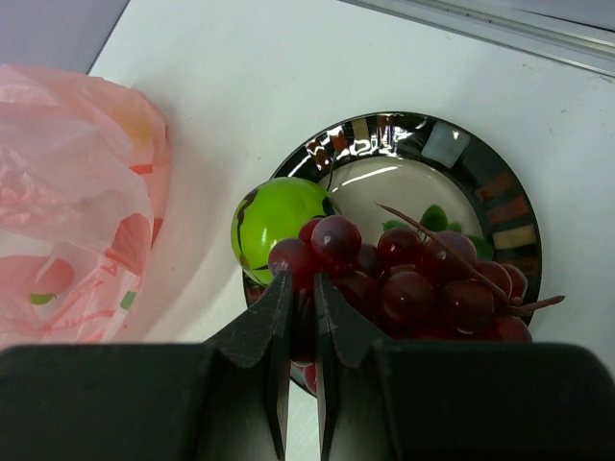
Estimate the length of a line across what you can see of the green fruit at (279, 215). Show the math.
Physical size ≈ 7.4 cm
Edge pixels: (237, 259), (313, 182)
Size in pixels = √((313 - 237)² + (259 - 182)²) = 108 px
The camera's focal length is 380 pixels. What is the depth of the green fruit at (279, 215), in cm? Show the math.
Distance = focal length × physical size / size in pixels = 380 × 7.4 / 108 = 26.0 cm
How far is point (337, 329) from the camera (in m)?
0.088
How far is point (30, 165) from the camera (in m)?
0.266
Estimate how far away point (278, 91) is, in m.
0.374
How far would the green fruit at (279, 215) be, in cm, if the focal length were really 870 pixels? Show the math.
Distance = focal length × physical size / size in pixels = 870 × 7.4 / 108 = 59.6 cm
